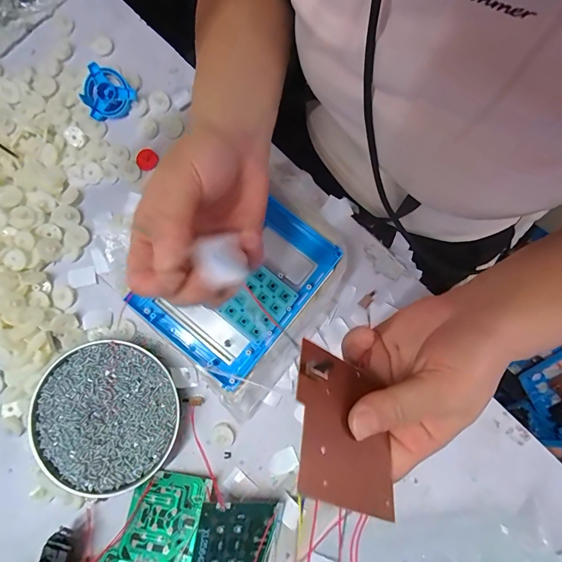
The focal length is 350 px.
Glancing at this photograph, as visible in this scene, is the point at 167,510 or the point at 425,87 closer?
the point at 425,87

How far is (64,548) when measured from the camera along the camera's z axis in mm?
303

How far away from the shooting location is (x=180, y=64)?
40.0cm

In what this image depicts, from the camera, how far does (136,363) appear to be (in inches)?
13.14

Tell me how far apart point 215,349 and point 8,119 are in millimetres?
348

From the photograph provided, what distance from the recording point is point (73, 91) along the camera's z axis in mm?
396

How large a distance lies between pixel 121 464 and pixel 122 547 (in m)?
0.07

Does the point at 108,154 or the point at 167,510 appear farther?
the point at 108,154

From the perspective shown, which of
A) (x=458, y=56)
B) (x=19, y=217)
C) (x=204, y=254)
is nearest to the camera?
(x=204, y=254)

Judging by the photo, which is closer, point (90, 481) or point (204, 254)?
point (204, 254)

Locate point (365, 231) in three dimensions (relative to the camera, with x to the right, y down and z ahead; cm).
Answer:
(9.0, -5.3, 37.3)

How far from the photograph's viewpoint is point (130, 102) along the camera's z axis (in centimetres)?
38.6

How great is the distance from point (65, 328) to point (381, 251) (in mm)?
330

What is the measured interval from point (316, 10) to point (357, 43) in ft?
0.16

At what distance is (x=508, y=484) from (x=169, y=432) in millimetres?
321

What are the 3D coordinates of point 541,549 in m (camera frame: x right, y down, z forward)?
(0.235, 0.243, 0.316)

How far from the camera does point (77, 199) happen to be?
1.232 ft

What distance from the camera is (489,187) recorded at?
9.46 inches

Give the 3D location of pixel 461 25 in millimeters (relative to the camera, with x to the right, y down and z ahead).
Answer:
(101, -142, 195)

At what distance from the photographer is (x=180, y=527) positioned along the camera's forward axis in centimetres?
31.4

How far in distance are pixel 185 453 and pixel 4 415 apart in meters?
0.18

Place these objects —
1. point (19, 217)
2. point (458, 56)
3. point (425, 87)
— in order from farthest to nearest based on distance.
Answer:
1. point (19, 217)
2. point (425, 87)
3. point (458, 56)

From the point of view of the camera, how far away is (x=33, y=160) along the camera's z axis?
0.37 m
